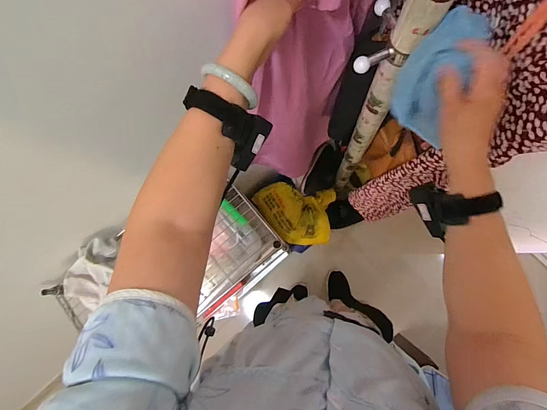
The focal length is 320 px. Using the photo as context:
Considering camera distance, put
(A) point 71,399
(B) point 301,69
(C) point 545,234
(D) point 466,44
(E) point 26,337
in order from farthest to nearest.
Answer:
(C) point 545,234 → (E) point 26,337 → (B) point 301,69 → (D) point 466,44 → (A) point 71,399

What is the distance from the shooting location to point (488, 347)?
1.129 ft

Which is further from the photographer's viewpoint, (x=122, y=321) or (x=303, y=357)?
(x=303, y=357)

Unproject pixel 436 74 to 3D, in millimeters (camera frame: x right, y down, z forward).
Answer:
(195, -156, 380)

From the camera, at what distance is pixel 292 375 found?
0.921 ft

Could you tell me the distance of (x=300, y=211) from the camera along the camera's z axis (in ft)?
3.643

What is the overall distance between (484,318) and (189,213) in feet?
1.116

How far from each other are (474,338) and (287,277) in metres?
1.327

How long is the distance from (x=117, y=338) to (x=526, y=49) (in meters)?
0.503

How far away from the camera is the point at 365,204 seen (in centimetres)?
95.1

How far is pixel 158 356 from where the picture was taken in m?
0.229

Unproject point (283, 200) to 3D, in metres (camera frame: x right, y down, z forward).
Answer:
(0.034, -0.016, 1.118)

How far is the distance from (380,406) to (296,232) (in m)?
0.823

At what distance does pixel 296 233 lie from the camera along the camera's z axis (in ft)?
3.610

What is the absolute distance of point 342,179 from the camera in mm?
1144

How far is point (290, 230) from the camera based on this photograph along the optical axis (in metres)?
1.103

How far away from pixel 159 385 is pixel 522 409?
28.4cm

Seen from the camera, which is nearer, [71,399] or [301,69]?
[71,399]

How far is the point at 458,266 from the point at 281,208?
76.8 cm

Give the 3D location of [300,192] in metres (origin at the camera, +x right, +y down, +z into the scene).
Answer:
(0.096, -0.045, 1.153)

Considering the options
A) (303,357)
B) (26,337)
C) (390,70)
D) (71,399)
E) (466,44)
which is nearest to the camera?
(71,399)

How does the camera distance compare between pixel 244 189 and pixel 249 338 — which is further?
pixel 244 189

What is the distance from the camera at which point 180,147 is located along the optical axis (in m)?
0.318
